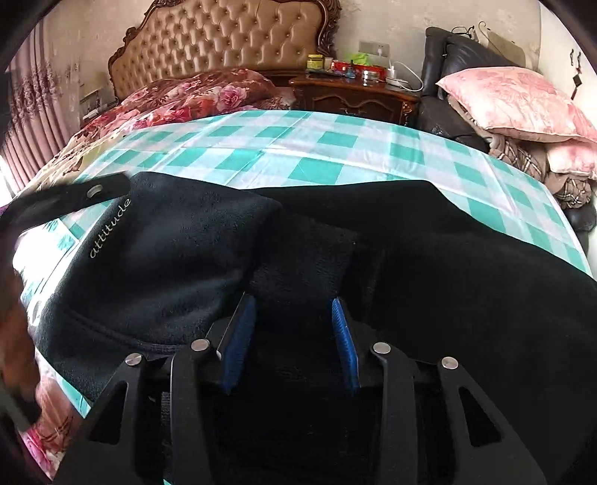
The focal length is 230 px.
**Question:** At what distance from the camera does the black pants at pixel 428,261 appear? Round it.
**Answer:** Roughly 0.14 metres.

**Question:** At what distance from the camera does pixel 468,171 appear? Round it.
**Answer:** Roughly 0.28 metres.

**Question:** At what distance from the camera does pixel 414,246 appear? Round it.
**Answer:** Roughly 0.15 metres.

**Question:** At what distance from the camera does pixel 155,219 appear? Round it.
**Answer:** Roughly 0.15 metres.

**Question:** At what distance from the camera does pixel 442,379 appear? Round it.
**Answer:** Roughly 0.06 metres.

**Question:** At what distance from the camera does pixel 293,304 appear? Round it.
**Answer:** Roughly 0.12 metres.

